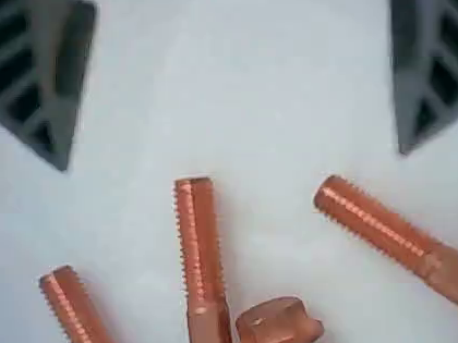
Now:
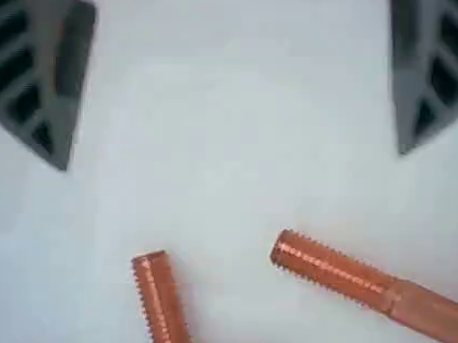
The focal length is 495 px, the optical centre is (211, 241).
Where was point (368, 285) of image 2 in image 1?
moved
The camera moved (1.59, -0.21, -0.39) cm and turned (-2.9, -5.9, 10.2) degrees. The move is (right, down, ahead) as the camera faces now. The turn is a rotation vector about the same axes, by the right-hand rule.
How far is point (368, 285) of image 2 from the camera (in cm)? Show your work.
In image 1: it moved, so can't triangulate
Depth ≈ 4.6 cm
